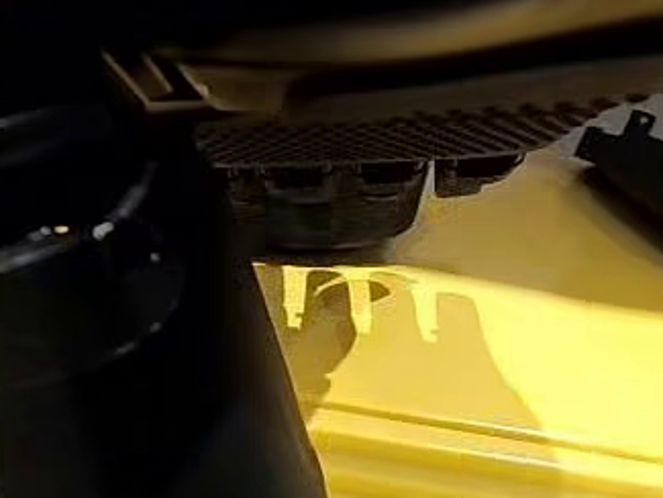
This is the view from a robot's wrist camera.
Work out how much farther the spot at column 270, row 339 lies from the camera than the spot at column 653, row 15 does. Answer in centimeters. A rough figure will do. Just the number.
2

The spot at column 262, row 380 is how far from the camera (centimeters)? A rough figure will do. Just the number.
7

What is the Euclidean distance between the spot at column 411, row 90 and the spot at column 637, row 88 (centimeters)? A rough figure will do. Just the number.
2

Compute the depth of the spot at column 319, row 70 in camera coordinates. Answer in centimeters. A rough figure will do. Just the number.
5

Need depth of the spot at column 241, row 441 from the camera. Answer in centimeters. A rough figure will do. Just the number.
7

